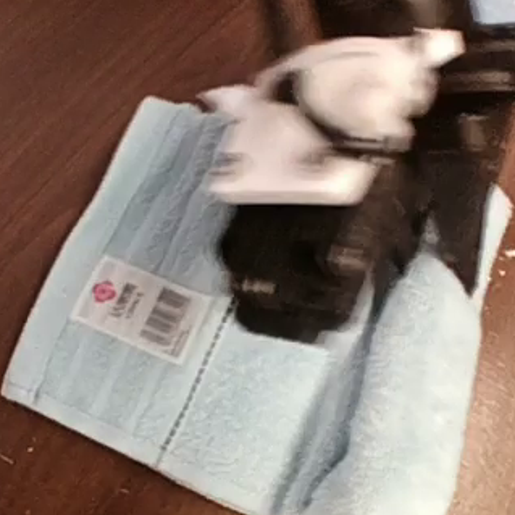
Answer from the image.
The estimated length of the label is 0.050 meters.
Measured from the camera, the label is 0.220 meters away.
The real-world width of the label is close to 0.030 meters.
